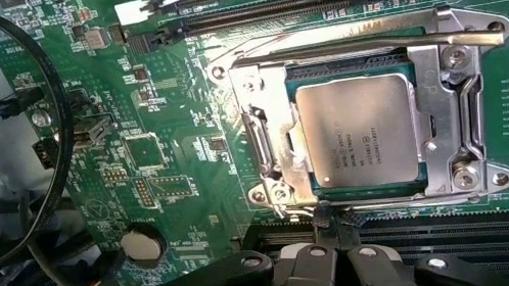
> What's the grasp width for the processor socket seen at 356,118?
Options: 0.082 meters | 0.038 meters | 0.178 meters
0.038 meters
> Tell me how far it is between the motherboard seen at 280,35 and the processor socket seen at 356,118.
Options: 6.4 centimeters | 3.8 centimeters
3.8 centimeters
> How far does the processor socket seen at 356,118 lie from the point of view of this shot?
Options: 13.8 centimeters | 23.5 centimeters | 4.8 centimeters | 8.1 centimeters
13.8 centimeters
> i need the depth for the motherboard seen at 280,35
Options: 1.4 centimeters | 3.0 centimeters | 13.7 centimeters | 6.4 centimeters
13.7 centimeters
